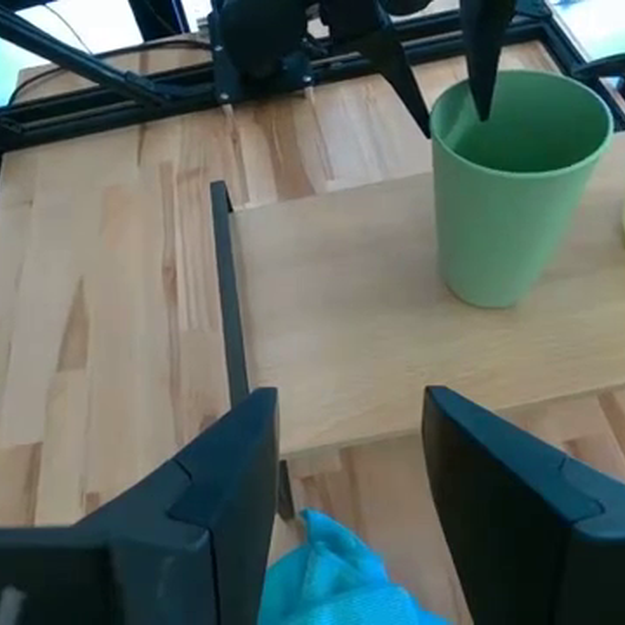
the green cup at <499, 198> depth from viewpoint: 0.282m
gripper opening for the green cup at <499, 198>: 0.075m
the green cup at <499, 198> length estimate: 0.132m
